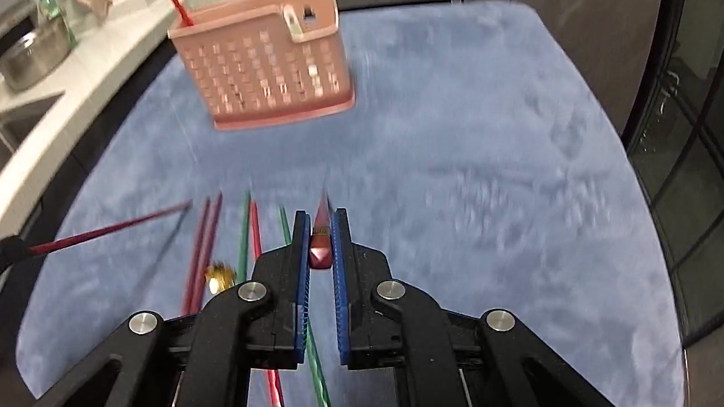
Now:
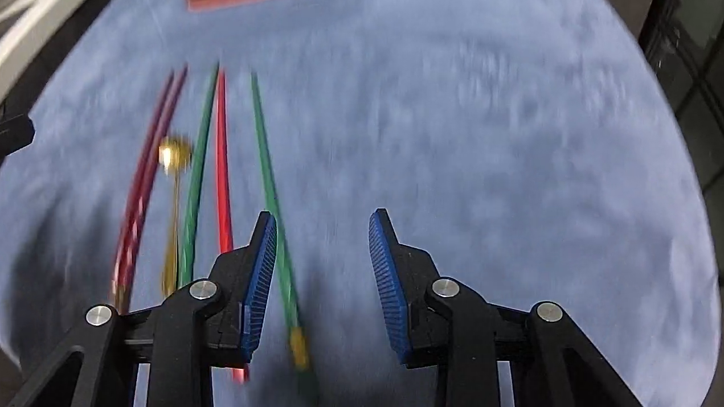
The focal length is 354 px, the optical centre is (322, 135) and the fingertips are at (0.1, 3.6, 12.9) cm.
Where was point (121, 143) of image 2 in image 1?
[167, 260]
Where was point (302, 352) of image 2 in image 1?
out of view
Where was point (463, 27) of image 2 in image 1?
[463, 155]
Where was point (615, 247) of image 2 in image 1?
[581, 346]
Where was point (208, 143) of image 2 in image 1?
[248, 270]
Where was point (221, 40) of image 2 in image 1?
[250, 169]
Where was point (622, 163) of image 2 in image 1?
[594, 270]
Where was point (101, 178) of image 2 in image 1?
[152, 291]
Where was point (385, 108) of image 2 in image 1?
[394, 243]
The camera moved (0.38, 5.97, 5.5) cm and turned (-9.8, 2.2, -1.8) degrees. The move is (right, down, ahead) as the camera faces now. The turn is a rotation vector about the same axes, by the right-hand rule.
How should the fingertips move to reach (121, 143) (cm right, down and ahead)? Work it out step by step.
Match in image 1: (167, 260)
Lens distortion: too large to triangulate
Depth: about 27.3 cm
Right of the camera: about -17.5 cm
Down from the camera: about 0.7 cm
Offset = (right, down, depth) - fingertips = (-17.5, 0.7, 27.3) - (0.1, 3.6, 12.9) = (-17.6, -2.9, 14.4) cm
If I closed now, would that point be between the fingertips? no
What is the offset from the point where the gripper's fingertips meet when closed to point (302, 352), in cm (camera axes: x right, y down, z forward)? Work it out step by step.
Match in image 1: out of view, so can't triangulate
Depth: about 15.6 cm
Right of the camera: about -1.0 cm
Down from the camera: about 11.1 cm
Offset = (right, down, depth) - fingertips = (-1.0, 11.1, 15.6) - (0.1, 3.6, 12.9) = (-1.1, 7.5, 2.7) cm
If I closed now, would that point be between the fingertips? no
